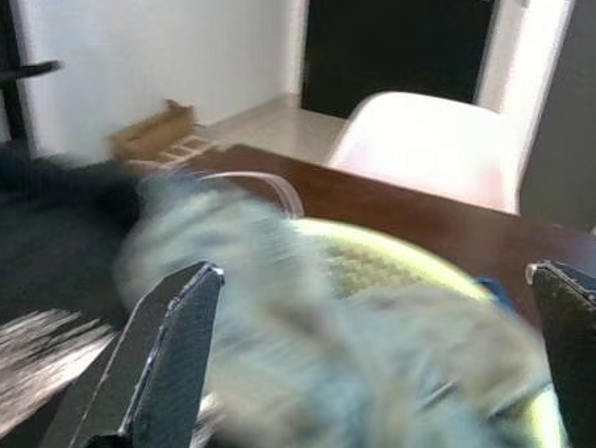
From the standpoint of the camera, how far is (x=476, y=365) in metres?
0.33

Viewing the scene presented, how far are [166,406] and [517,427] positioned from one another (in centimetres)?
25.5

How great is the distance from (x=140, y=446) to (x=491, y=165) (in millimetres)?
885

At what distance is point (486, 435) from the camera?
273 millimetres

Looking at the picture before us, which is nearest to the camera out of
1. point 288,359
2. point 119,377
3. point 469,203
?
point 119,377

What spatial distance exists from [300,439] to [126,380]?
0.17 m

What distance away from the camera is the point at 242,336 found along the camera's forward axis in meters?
0.27

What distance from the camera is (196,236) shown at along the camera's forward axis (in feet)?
1.03

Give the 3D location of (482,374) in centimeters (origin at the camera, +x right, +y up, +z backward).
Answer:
(11.2, -9.2, -32.1)

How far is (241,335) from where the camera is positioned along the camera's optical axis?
268 millimetres

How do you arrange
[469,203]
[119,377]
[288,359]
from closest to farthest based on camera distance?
[119,377] → [288,359] → [469,203]

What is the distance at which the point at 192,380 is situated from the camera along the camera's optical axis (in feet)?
0.32

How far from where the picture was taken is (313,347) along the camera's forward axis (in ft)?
0.91

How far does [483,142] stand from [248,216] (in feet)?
2.15

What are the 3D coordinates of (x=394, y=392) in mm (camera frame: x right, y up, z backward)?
(50, -87, -276)

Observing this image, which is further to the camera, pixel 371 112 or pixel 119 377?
pixel 371 112

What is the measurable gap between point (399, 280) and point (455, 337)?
0.274ft

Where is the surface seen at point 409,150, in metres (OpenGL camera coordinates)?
(0.195, 0.127, -0.922)

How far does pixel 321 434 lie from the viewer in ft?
0.76

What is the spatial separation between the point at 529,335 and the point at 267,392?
0.19 metres

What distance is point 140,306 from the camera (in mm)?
93

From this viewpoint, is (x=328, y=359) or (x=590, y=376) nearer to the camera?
(x=590, y=376)

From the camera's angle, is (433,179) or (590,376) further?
(433,179)
